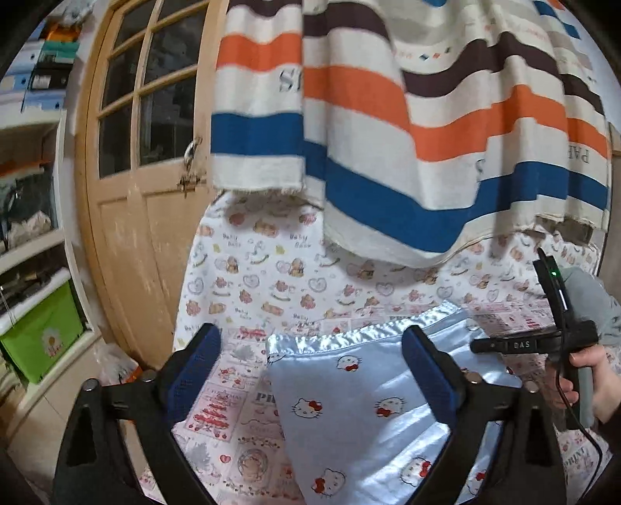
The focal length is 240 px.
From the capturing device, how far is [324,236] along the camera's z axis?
0.41 m

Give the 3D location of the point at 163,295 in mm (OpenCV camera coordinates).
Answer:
(-529, 128, 742)

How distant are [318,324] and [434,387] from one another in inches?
12.28

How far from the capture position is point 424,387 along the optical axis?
0.08 meters

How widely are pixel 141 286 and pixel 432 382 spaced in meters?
0.96

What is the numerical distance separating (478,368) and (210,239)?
49.2cm

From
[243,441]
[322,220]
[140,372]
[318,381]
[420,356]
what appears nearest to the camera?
[420,356]

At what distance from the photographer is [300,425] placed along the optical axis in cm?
19.7

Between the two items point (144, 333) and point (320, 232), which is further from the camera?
point (144, 333)

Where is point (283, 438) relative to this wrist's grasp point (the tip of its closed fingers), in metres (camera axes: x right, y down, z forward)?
(-0.025, 0.137, 0.052)

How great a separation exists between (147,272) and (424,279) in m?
0.86

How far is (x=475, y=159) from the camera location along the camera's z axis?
9.89 inches

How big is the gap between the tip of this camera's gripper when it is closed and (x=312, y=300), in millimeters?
330

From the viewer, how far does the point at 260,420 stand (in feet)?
0.66

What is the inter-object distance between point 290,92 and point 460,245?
0.36 metres

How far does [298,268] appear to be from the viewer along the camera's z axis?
17.24 inches

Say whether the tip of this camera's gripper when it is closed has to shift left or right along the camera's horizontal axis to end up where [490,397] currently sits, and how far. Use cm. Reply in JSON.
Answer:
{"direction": "right", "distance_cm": 6.0}

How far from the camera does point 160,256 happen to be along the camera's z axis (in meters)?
0.69

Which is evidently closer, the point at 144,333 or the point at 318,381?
the point at 318,381

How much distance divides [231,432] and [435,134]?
18.57 inches

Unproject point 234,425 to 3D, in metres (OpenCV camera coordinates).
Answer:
(-0.076, 0.168, 0.191)

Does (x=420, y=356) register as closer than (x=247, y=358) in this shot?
Yes

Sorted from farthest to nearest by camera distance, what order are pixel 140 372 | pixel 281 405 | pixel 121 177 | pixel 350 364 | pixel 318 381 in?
pixel 140 372 → pixel 121 177 → pixel 350 364 → pixel 318 381 → pixel 281 405

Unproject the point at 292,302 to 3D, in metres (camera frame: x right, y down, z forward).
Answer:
(-0.035, 0.084, 0.466)

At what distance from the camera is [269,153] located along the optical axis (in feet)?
0.97

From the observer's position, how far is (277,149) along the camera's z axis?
0.29 metres

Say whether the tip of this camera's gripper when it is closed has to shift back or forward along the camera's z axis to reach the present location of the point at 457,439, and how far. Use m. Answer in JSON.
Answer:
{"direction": "back", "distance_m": 0.089}
